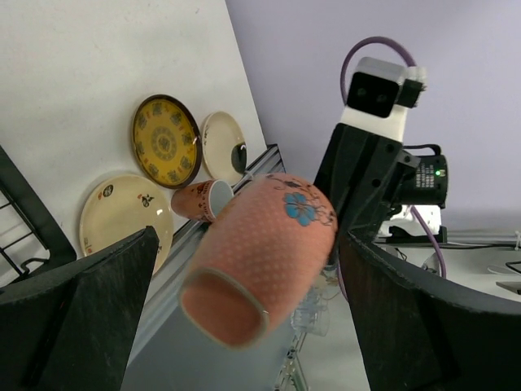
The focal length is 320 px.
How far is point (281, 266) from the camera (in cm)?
16.3
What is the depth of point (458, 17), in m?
0.592
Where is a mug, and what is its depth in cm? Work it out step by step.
Location: (199, 201)
Edges: (202, 182), (202, 220)
Size in the image = 220 − 182 = 38 px
Real size ≈ 5.9 cm
Distance from the camera = focal length × real size ÷ size in the image = 320 × 5.9 ÷ 38 = 49.7 cm
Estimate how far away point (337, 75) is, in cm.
73.0
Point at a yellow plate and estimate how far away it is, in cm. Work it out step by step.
Location: (165, 130)
Edges: (161, 94), (172, 187)
Size in the image = √((172 − 161)² + (187 − 94)²) = 94 px
Real size ≈ 14.9 cm
Distance from the camera = focal length × real size ÷ size in the image = 320 × 14.9 ÷ 94 = 50.7 cm
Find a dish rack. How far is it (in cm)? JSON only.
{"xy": [29, 228], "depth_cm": 33.3}
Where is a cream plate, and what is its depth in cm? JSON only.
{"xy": [125, 204], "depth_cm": 44.7}
